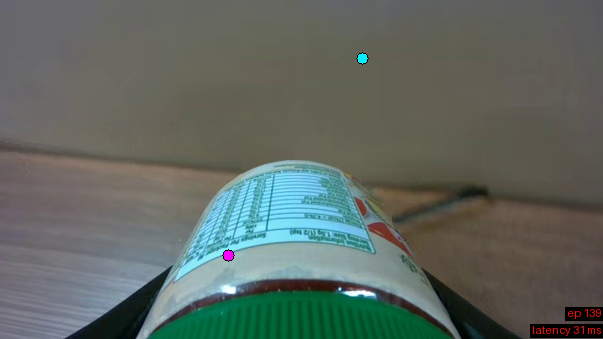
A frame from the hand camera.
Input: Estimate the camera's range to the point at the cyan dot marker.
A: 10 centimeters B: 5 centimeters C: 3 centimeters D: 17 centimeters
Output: D
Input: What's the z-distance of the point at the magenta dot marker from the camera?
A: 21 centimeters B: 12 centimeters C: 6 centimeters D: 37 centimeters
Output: C
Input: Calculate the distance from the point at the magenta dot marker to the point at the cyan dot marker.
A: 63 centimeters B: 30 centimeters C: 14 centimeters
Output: C
